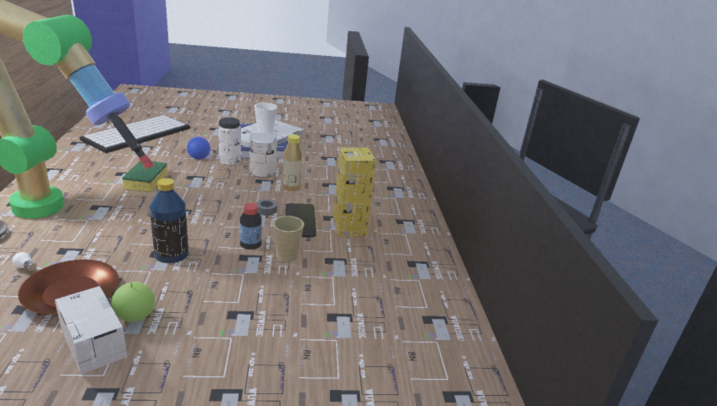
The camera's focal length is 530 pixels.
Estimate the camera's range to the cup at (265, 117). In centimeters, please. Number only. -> 161.7
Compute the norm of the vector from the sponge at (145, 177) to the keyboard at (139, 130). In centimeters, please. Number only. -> 36.7
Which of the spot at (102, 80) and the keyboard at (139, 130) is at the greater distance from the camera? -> keyboard at (139, 130)
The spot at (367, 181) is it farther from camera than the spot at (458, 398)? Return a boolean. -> true
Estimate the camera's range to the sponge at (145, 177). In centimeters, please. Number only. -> 134.5
